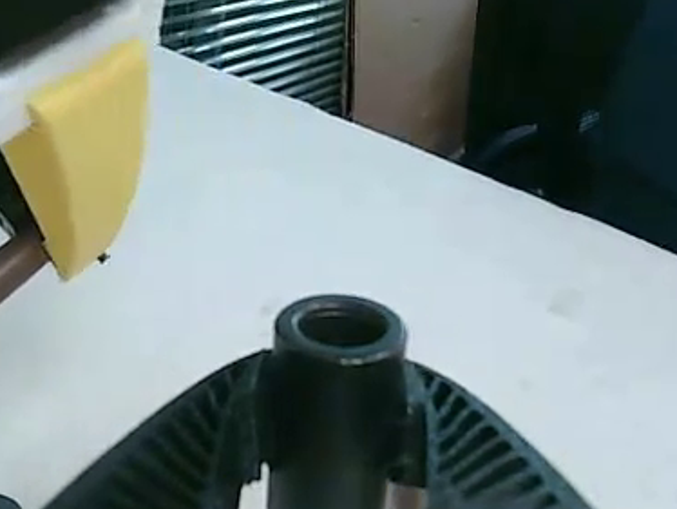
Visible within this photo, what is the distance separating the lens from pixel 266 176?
458mm

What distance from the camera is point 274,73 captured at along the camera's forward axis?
4.451 feet

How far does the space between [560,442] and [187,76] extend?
36.9cm

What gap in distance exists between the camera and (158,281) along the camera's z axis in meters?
0.36

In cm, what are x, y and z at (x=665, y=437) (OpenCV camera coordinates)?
(13.2, 7.4, 32.8)

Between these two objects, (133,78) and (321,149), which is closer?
(133,78)

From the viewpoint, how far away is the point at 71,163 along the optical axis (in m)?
0.14

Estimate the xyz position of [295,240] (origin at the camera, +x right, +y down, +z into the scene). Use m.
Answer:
(-0.021, -0.007, 0.406)

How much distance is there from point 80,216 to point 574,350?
0.894ft

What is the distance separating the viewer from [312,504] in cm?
12.5

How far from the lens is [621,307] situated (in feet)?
1.32

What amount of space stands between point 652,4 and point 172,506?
0.47 m

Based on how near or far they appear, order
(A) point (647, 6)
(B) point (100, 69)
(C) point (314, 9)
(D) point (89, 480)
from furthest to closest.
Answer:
(C) point (314, 9)
(A) point (647, 6)
(B) point (100, 69)
(D) point (89, 480)

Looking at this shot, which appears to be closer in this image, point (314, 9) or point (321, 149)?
point (321, 149)

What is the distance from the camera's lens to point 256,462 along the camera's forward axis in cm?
12.3

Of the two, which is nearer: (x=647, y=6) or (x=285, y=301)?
(x=285, y=301)

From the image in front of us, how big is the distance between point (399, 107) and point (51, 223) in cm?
156.5

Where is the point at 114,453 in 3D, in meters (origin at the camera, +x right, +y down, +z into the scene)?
(-0.028, 0.025, 0.104)

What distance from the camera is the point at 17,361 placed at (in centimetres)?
30.1

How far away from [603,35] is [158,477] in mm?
551

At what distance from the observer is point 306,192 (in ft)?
1.47

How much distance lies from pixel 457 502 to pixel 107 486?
4.1 centimetres

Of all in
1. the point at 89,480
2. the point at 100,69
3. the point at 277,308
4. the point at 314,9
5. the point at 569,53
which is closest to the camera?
the point at 89,480
